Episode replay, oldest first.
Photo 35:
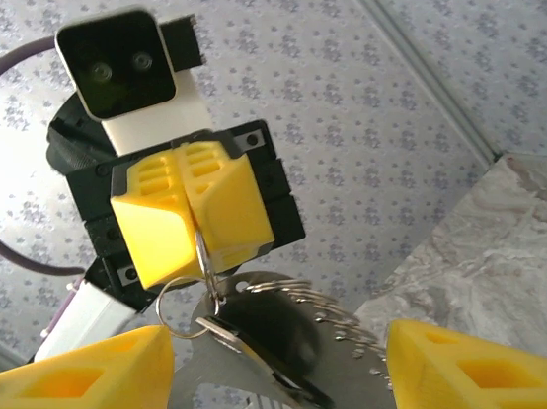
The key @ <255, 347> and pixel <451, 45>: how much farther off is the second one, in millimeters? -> Approximately 596mm.
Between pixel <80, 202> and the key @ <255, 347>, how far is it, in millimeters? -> Approximately 112mm.
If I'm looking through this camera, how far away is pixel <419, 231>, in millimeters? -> Approximately 907mm.
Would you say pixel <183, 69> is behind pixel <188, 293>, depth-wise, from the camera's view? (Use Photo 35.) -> No.
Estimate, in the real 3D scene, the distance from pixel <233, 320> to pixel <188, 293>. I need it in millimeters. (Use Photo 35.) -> Approximately 731mm.
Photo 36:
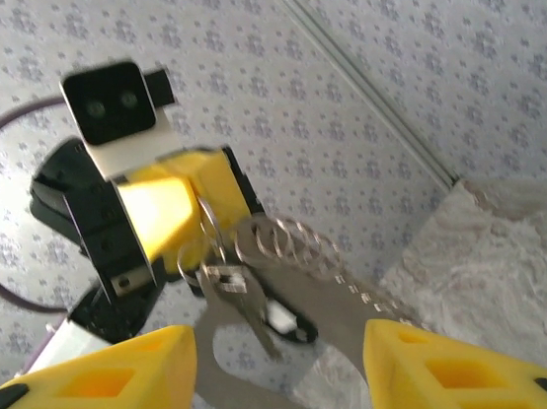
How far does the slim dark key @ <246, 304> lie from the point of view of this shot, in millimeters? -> Approximately 154mm.
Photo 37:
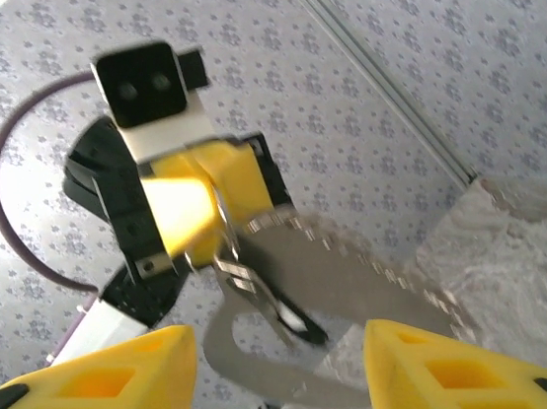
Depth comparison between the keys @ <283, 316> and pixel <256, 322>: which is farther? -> Pixel <256, 322>.
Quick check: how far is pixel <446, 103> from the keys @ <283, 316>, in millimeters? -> Approximately 772mm.
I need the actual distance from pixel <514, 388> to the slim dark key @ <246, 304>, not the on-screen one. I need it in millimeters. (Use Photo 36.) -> Approximately 105mm.
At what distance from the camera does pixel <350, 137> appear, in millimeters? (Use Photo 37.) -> Approximately 874mm.
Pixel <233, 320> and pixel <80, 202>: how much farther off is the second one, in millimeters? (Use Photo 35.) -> Approximately 58mm.
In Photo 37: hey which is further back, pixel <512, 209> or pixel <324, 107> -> Pixel <324, 107>.
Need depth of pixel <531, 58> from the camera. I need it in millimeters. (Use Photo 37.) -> Approximately 552mm.
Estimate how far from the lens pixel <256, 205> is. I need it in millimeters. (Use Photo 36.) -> Approximately 240mm.
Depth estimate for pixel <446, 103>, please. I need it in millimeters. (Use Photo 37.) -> Approximately 787mm.
